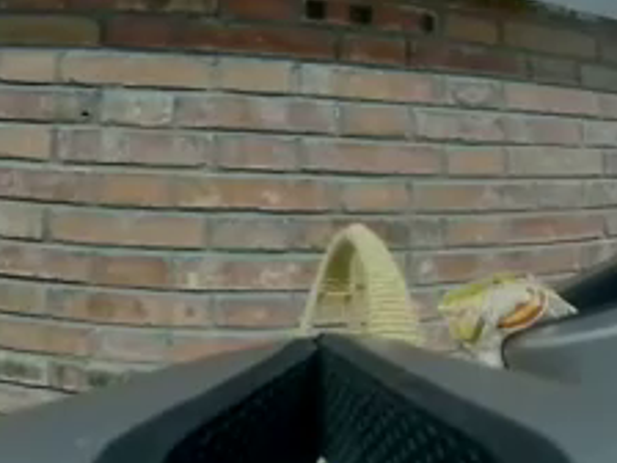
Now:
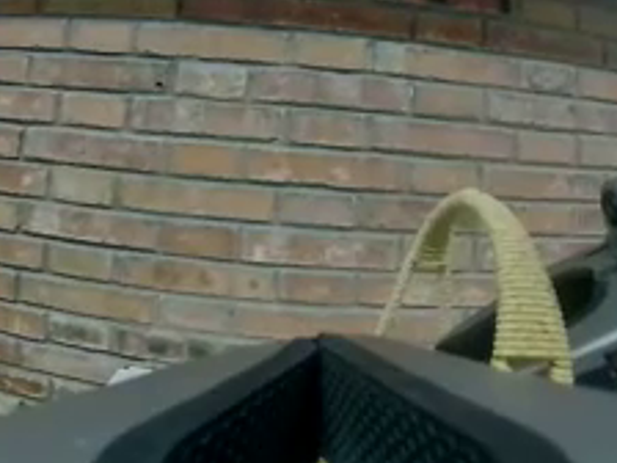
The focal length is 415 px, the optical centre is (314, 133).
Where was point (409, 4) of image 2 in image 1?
[333, 25]
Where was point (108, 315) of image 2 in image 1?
[46, 350]
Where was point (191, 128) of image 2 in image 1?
[118, 157]
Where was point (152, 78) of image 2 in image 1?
[78, 107]
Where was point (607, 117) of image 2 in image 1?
[533, 127]
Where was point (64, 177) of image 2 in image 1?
out of view
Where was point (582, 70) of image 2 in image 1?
[507, 83]
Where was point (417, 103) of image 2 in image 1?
[344, 123]
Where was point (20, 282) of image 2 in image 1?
out of view
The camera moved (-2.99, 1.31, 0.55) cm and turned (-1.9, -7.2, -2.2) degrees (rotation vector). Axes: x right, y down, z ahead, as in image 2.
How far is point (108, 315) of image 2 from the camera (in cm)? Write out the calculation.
Match in image 1: (46, 350)
Lens distortion: too large to triangulate
Depth: about 57.5 cm
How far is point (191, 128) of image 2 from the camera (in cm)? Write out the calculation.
Match in image 1: (118, 157)
Lens distortion: too large to triangulate
Depth: about 59.9 cm
